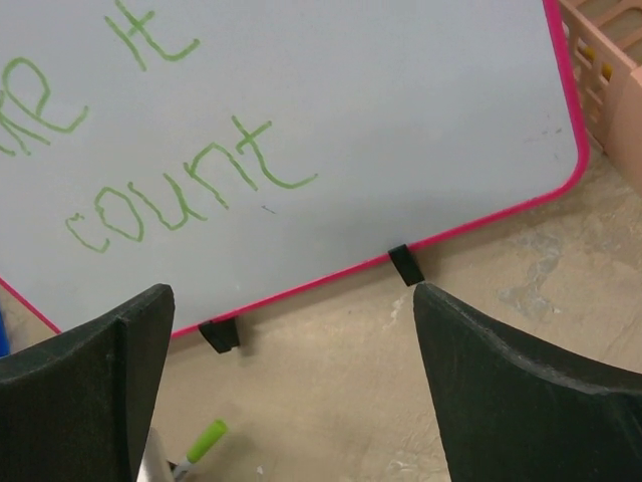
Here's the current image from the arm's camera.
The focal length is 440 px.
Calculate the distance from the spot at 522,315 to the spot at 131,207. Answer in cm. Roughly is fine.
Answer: Roughly 27 cm
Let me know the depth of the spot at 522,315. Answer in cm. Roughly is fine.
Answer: Roughly 28 cm
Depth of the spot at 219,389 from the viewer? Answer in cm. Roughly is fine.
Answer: Roughly 36 cm
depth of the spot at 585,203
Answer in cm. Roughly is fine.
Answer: Roughly 29 cm
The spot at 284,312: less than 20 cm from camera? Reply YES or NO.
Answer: NO
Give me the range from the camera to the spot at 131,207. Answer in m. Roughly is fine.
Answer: Roughly 0.29 m
